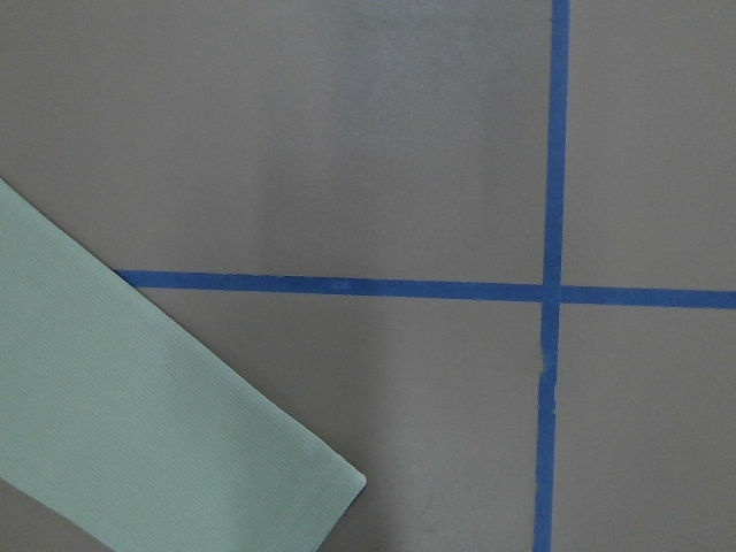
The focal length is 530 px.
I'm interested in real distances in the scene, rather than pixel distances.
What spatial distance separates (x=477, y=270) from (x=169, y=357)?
189 millimetres

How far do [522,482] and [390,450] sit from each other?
0.078 meters

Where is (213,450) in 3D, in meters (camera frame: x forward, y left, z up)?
(0.316, 0.093, -0.105)

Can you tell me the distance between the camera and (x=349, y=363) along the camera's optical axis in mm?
312

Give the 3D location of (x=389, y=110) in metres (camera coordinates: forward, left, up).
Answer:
(0.311, -0.012, 0.096)

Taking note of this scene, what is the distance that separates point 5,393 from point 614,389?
362 mm

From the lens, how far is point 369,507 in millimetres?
312

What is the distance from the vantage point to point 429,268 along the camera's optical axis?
1.015 feet

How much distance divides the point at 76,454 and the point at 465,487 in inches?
9.15

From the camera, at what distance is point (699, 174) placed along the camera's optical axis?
0.990 feet

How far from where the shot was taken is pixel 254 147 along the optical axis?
315 millimetres

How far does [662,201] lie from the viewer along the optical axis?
0.303 m

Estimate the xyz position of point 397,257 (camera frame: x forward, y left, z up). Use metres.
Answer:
(0.310, -0.016, 0.010)

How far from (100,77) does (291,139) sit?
0.123 metres

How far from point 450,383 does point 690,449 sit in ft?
0.463

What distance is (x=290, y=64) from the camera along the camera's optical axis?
0.314 m

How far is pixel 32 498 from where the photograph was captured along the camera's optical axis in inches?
12.59

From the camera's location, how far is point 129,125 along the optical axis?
0.319m
